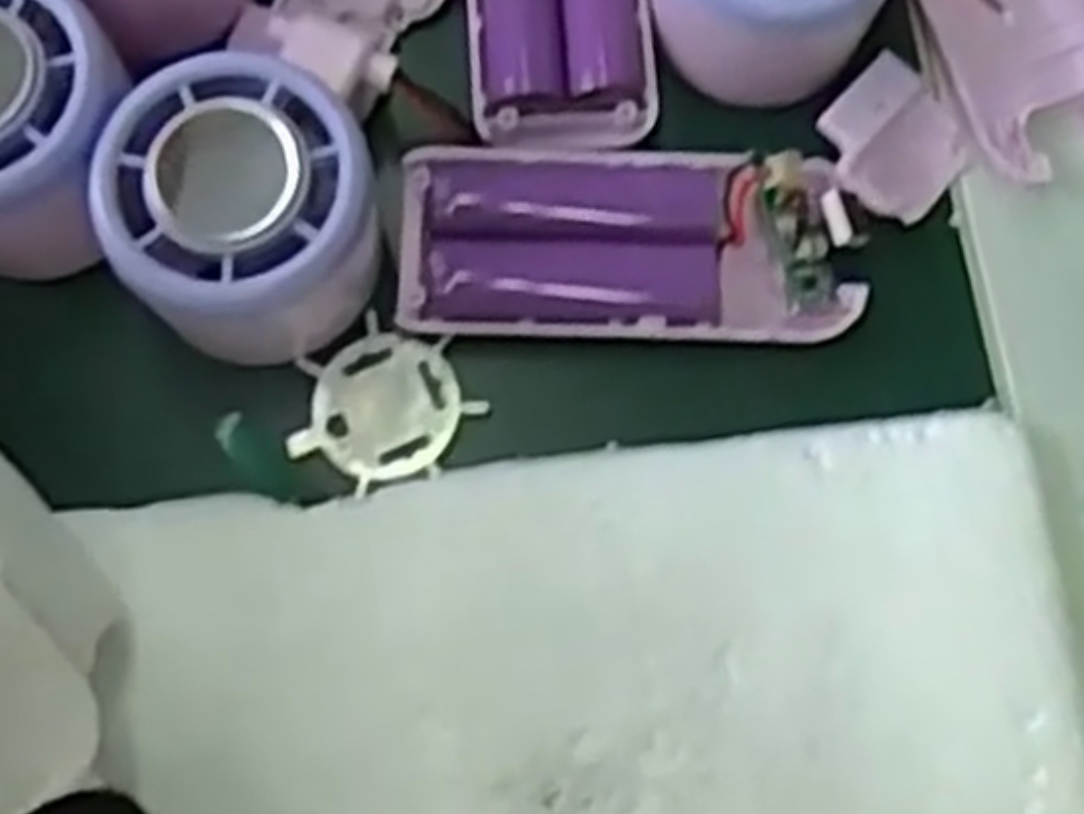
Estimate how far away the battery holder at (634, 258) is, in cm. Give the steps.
Edges: (396, 276), (868, 285)
Real size ≈ 10.8 cm
Size in pixels = sqrt((868 - 396)^2 + (285 - 276)^2) = 472 px
Focal length ≈ 1540 px
Distance from the camera = focal length * real size / size in pixels = 1540 * 10.8 / 472 = 35.2 cm
